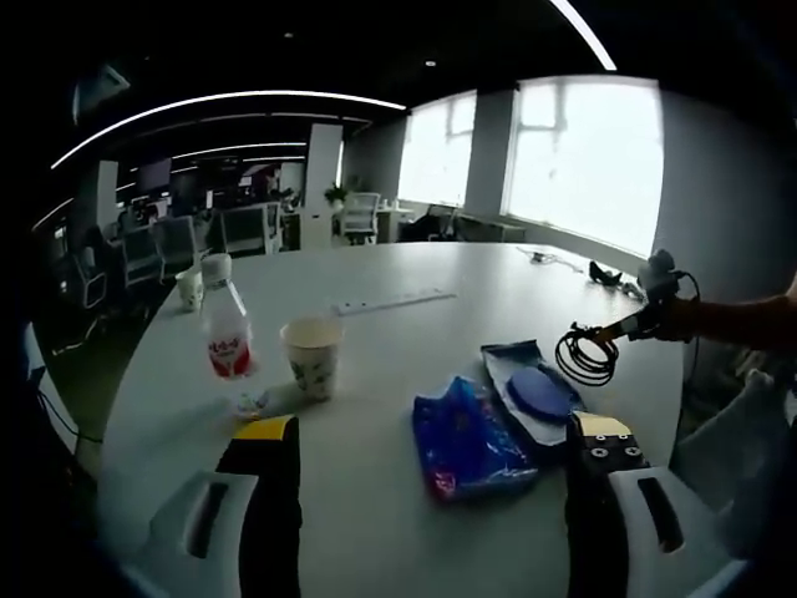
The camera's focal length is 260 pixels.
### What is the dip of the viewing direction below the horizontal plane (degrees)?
About 23°.

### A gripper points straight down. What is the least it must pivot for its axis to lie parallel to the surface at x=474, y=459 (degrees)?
About 48°.

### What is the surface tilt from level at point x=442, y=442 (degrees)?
About 8°.

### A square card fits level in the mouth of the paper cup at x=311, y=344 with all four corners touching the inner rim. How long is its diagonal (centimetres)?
About 6.0 cm.

